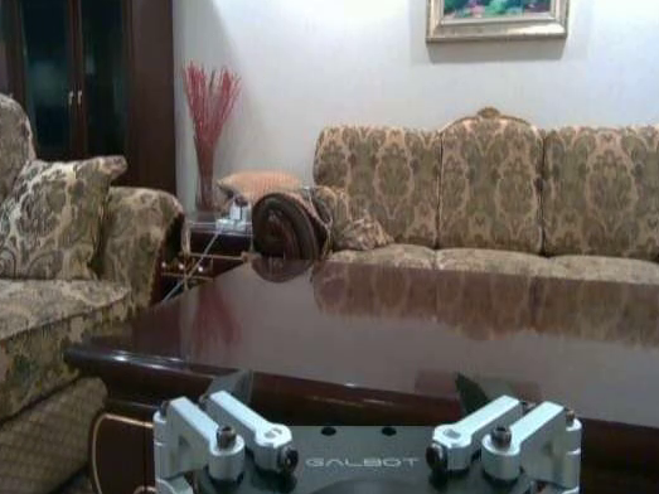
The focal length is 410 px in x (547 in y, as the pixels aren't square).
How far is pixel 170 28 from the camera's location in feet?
9.825

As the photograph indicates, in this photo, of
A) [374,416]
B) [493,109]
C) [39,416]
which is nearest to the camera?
[374,416]

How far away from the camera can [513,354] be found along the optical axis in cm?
70.4

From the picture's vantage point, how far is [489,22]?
2485mm

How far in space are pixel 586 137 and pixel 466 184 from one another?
62.7 cm

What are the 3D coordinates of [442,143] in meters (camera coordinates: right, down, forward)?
(0.656, -0.451, 2.375)

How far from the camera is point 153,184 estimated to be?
2.871 meters

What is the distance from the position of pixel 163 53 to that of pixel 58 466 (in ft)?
7.673

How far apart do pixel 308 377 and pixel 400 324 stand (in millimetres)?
291

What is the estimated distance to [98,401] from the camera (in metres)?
1.284

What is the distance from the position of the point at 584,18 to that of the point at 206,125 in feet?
7.901

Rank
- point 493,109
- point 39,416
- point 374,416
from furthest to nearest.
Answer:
point 493,109 > point 39,416 > point 374,416

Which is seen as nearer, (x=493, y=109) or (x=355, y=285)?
(x=355, y=285)

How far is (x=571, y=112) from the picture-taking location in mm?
2423

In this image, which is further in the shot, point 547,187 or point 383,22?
point 383,22

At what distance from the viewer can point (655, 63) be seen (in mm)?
2296

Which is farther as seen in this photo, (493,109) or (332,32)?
(332,32)

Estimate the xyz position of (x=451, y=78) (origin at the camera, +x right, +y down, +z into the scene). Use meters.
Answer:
(0.770, -0.794, 2.580)

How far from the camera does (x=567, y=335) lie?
2.587ft

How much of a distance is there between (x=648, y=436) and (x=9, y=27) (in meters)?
3.830

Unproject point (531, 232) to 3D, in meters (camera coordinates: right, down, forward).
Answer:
(1.079, -0.057, 2.189)

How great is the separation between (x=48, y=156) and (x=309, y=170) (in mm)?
1852

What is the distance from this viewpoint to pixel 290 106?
2861 mm
